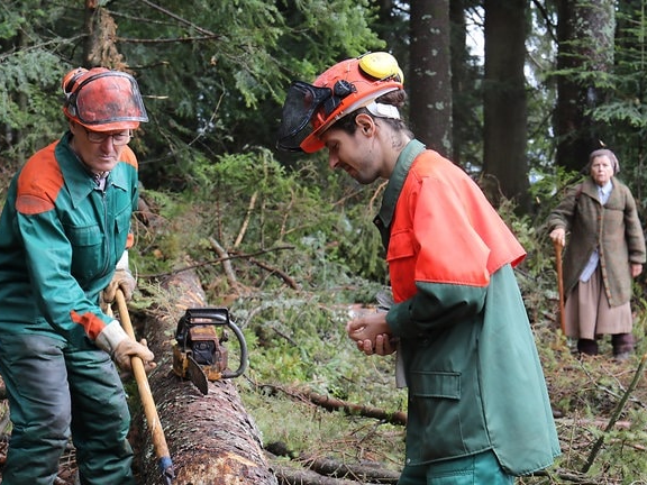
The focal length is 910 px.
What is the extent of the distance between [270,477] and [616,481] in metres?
1.94

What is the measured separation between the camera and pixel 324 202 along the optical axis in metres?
10.1

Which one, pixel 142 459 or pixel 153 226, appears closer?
pixel 142 459

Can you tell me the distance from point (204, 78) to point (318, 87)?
8602 millimetres

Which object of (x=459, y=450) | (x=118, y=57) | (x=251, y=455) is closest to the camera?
(x=459, y=450)

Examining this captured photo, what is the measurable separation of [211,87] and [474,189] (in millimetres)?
9434

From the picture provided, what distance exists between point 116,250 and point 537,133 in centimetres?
1387

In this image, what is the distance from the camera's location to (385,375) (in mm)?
7428

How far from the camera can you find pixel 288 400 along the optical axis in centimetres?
614

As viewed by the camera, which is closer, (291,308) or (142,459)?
(142,459)

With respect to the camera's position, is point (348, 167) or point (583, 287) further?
point (583, 287)

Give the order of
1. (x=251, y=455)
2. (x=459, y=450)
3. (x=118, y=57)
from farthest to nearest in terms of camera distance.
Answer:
(x=118, y=57) → (x=251, y=455) → (x=459, y=450)

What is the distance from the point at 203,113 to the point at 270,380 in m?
6.29

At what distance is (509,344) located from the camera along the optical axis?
9.73ft

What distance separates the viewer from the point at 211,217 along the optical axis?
9184mm

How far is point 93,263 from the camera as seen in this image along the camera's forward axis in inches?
159

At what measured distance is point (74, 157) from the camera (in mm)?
3922

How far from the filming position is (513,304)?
9.96 feet

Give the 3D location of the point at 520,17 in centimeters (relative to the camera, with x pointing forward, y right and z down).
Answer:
(1557, 337, -385)

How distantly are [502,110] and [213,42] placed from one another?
827 cm

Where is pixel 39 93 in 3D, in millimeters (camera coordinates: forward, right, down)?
(8752, -2716, -1426)

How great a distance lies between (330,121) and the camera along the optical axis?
10.2 ft

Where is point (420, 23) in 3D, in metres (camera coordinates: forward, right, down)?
(11.60, 1.24, -2.79)
